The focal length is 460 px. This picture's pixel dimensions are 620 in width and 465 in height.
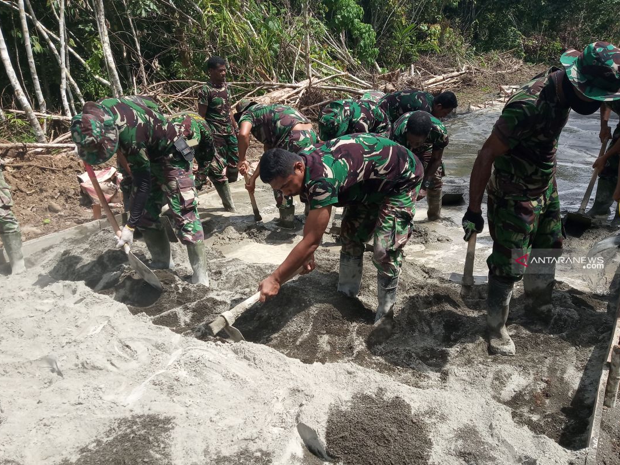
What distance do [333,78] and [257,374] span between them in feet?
30.8

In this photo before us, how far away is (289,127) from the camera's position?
4.33m

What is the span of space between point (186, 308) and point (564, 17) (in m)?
22.8

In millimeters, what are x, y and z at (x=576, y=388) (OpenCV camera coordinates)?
(1404, 823, 2443)

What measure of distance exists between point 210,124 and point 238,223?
49.6 inches

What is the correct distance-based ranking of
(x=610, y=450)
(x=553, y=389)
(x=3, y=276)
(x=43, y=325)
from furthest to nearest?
(x=3, y=276) > (x=43, y=325) > (x=553, y=389) > (x=610, y=450)

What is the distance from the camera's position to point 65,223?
5.47m

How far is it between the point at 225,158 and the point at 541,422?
4.54 meters

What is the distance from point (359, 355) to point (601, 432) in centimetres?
124

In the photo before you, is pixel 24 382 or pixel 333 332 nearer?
pixel 24 382

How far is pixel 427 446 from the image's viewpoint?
2.04 meters

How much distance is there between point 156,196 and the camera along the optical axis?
3.63 m

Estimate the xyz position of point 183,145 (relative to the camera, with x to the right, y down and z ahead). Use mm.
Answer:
(-950, -655, 3432)

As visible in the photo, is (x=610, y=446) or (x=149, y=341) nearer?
(x=610, y=446)

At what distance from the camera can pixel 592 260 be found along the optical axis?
3495 millimetres

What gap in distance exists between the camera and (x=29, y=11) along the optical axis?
23.9 feet

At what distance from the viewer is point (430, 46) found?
14524mm

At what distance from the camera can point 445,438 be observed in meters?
2.08

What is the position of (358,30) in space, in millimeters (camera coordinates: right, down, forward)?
(1359, -5634, 12846)

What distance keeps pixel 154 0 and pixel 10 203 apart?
6325 mm

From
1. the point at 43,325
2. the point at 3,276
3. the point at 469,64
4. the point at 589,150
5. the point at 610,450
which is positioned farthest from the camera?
the point at 469,64

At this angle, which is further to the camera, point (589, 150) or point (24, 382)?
point (589, 150)

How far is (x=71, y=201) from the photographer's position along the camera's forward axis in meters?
5.88
